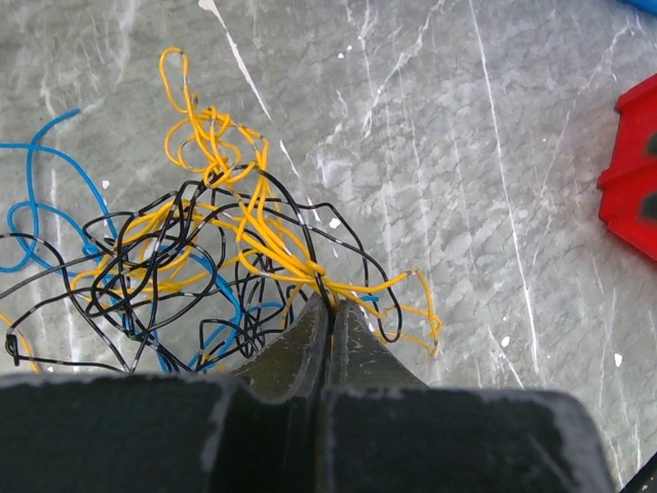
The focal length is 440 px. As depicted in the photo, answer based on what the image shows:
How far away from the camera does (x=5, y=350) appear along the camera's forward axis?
210mm

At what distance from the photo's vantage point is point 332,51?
0.305 m

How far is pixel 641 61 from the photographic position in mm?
422

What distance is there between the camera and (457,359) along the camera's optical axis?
280mm

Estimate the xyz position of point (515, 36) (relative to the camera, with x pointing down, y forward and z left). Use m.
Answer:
(-0.180, 0.370, -0.161)

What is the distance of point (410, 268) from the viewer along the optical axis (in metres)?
0.285

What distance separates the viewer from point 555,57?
1.247 feet

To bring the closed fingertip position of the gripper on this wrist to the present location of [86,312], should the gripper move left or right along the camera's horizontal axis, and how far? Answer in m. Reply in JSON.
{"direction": "left", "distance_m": 0.121}

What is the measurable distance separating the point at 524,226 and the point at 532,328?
7.5 centimetres

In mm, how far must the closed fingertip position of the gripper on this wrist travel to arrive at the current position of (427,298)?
149

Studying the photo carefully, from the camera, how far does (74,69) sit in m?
0.249

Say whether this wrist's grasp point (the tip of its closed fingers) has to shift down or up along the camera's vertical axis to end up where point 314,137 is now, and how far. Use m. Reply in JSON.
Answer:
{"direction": "up", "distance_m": 0.088}

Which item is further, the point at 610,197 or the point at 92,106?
the point at 610,197

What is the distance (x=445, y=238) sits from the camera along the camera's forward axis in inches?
11.77

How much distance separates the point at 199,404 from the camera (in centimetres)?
3.4

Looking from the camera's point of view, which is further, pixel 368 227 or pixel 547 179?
pixel 547 179

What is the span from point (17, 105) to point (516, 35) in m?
0.365

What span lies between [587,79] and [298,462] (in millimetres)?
448

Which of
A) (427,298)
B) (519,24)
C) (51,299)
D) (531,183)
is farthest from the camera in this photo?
(519,24)

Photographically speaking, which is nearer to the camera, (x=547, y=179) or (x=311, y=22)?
(x=311, y=22)

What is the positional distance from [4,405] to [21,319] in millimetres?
217

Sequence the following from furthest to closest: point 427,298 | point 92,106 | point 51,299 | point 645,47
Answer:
point 645,47, point 427,298, point 92,106, point 51,299

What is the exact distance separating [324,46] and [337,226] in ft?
0.421

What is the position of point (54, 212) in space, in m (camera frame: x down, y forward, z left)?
(-0.017, 0.230, 0.137)

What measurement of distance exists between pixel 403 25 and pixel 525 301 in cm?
22.4

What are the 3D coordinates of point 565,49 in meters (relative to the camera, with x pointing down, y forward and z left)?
(-0.178, 0.386, -0.214)

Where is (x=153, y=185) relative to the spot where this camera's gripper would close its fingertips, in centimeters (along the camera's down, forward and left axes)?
(-5.2, 9.9, 9.9)
